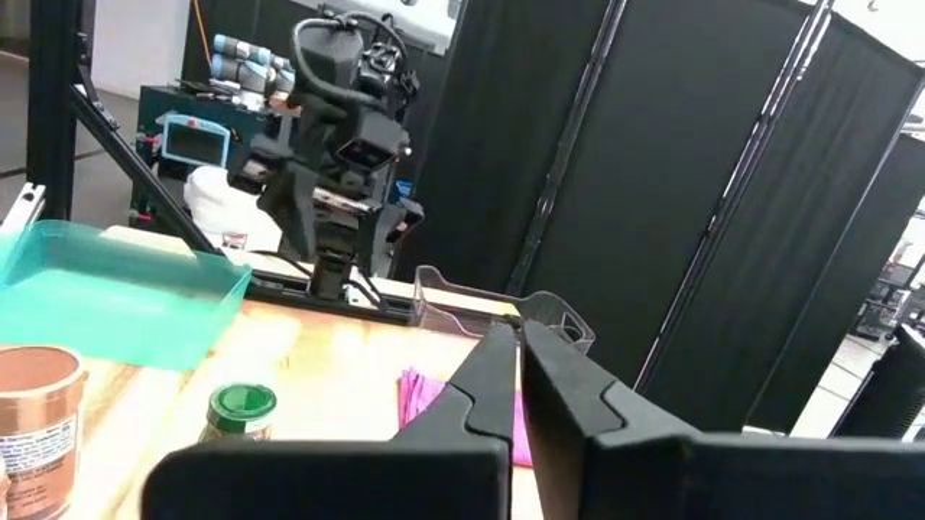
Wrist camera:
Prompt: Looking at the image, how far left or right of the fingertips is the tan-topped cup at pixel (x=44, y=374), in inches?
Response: Close to 11 in to the left.

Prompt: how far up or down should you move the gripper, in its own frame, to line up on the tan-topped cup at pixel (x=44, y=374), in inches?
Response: Go 5 in down.

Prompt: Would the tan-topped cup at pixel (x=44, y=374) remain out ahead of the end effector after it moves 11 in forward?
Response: no

